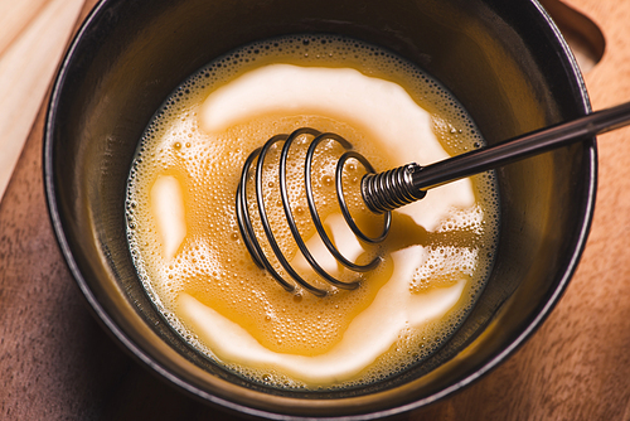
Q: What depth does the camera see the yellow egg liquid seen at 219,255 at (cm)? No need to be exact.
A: Roughly 25 cm
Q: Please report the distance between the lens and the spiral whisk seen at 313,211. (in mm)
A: Roughly 226 mm
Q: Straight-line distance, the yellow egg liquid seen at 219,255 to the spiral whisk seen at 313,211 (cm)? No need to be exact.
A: Roughly 4 cm
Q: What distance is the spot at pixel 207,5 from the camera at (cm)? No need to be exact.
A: Roughly 24 cm
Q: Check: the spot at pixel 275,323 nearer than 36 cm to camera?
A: Yes
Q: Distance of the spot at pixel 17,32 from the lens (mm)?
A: Roughly 261 mm
